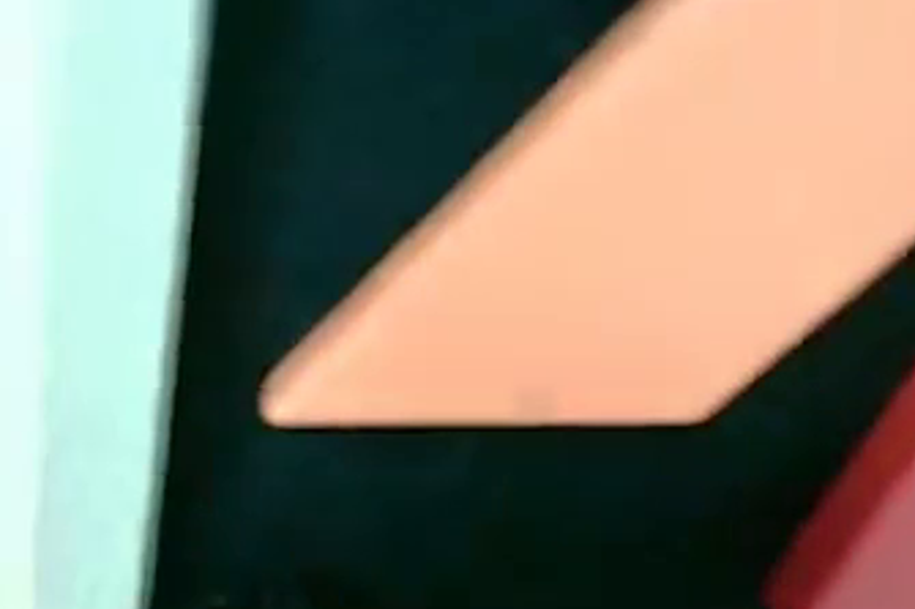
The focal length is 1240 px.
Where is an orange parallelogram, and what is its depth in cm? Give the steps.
Pixel: (738, 178)
Edge pixels: (630, 12), (859, 291)
Apparent size = √((859 - 630)² + (291 - 12)²) = 361 px
Real size ≈ 2.8 cm
Depth = focal length · real size / apparent size = 1240 · 2.8 / 361 = 9.6 cm
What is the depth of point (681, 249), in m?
0.098
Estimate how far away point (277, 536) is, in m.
0.119
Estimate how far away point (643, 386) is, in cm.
10.3
